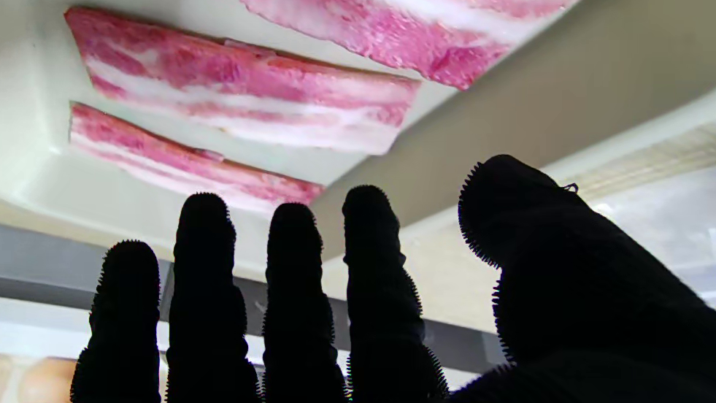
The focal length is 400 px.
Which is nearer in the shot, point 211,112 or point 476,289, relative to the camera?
point 211,112

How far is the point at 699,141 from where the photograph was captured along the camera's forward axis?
0.207 m

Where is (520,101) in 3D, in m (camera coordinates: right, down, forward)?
(0.063, -0.040, 0.163)

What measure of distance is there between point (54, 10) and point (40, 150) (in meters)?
0.119

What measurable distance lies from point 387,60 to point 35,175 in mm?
235

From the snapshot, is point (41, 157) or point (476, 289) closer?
point (41, 157)

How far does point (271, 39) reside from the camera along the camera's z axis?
0.160 metres

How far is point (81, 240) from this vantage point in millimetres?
444

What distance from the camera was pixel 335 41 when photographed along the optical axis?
157mm

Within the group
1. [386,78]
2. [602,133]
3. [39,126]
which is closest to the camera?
[602,133]

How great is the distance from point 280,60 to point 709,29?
137 millimetres

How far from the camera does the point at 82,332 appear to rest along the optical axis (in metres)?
0.402

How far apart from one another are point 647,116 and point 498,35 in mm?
55

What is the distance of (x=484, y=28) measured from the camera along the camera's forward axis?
0.150 metres

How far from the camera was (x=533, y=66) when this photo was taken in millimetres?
158

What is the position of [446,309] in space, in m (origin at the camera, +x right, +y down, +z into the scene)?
(0.118, 0.146, 0.565)

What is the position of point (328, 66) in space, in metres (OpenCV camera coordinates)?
(-0.013, -0.058, 0.169)

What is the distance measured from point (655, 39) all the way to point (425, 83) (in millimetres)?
80

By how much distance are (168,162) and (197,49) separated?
107 mm

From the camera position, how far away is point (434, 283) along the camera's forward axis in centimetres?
46.4

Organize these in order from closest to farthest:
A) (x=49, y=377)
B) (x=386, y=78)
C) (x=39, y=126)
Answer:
(x=386, y=78) < (x=39, y=126) < (x=49, y=377)

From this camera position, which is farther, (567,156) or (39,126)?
(39,126)

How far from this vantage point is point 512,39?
0.154 meters
